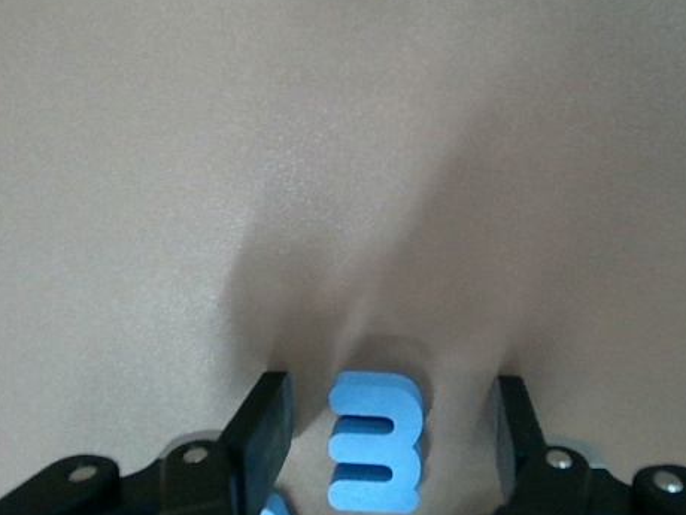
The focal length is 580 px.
est. length of the blue letter at pixel column 375, row 441: 4 cm.
the blue letter at pixel column 375, row 441 - width: 2 cm.
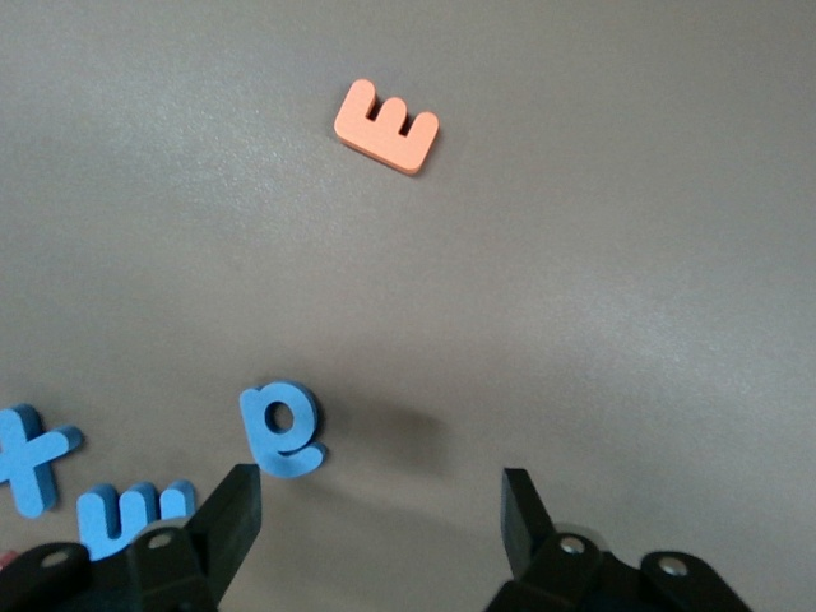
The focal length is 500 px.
est. length of the orange letter at pixel column 388, row 125: 3 cm.
the orange letter at pixel column 388, row 125 - width: 2 cm.
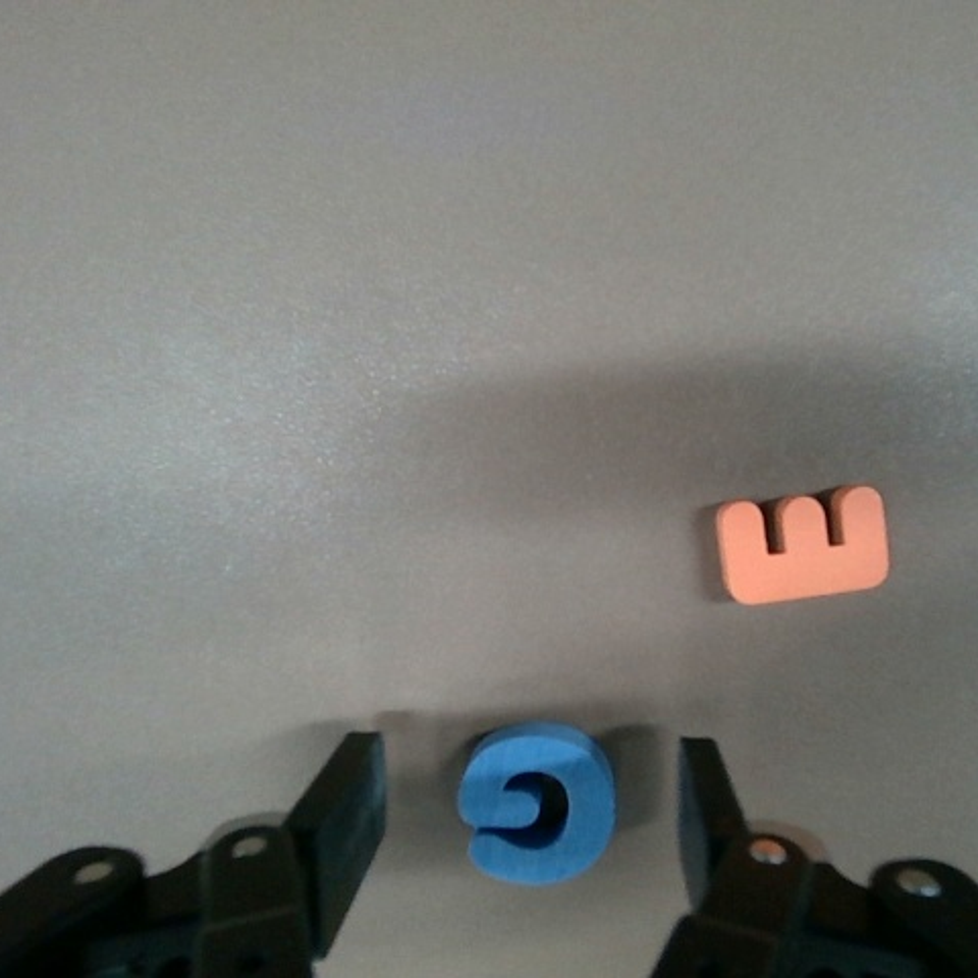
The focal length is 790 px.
the round blue letter at pixel column 536, row 801 - width: 3 cm.
